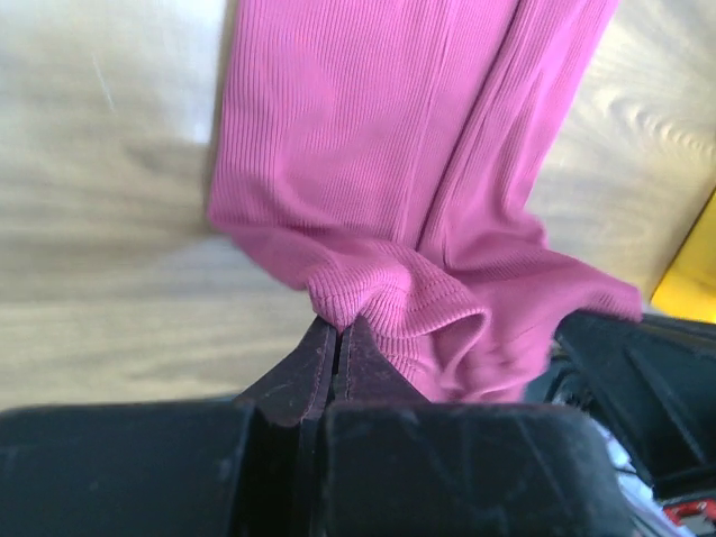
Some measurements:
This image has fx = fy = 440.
[request] How far does the point at [641, 436] lie from the point of view of this shot?
A. 120 millimeters
B. 414 millimeters
C. 274 millimeters
D. 182 millimeters
[reply] D
[request] Find the depth of the point at [516, 167].
A. 333 millimeters
B. 231 millimeters
[reply] B
[request] Tell me how far into the scene the point at [501, 65] sits, measured from the camera.
A. 197 millimeters
B. 393 millimeters
[reply] A
[request] depth of the point at [405, 198]
A. 206 millimeters
B. 46 millimeters
C. 22 millimeters
D. 97 millimeters
[reply] A
[request] Please determine whether the point at [333, 115] is closer to the camera than the point at [46, 503].
A. Yes
B. No
[reply] B
[request] What's the camera depth reading for the point at [676, 482]?
A. 168 millimeters
B. 80 millimeters
[reply] A
[request] The point at [641, 436] and the point at [501, 65]: distance?
A. 355 millimeters
B. 736 millimeters
C. 172 millimeters
[reply] C
